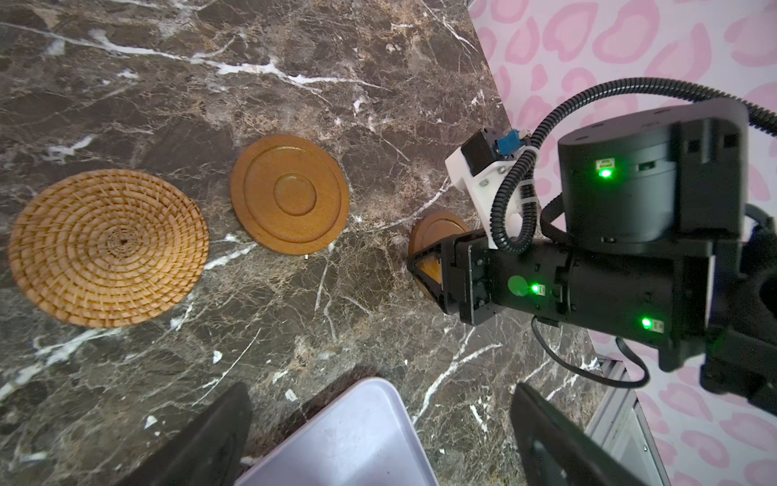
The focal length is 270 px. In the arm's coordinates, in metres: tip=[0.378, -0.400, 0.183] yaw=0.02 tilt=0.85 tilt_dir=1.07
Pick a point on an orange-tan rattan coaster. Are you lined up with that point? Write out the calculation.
Orange-tan rattan coaster: at (109, 244)
Spot straight below the gripper: (280, 350)
Gap right in the picture: about -0.123 m
Gap up in the picture: about 0.075 m
Picture right, in the arm's axes = (cos(yaw), sin(yaw)) = (cos(0.02), sin(0.02)) = (1.000, 0.020)
Picture up, in the arm's axes = (-sin(yaw), cos(yaw)) = (-0.020, 1.000)
Move = gap right * picture right + gap up * picture up = -0.123 * (1.000, 0.020) + 0.075 * (-0.020, 1.000) = (-0.124, 0.073) m
New position = tip + move = (0.378, -0.400) + (-0.124, 0.073) = (0.254, -0.327) m
Distance to move = sqrt((-0.124)^2 + 0.073^2) = 0.144 m
Lined up (within 0.02 m)? 0.144 >= 0.02, so no
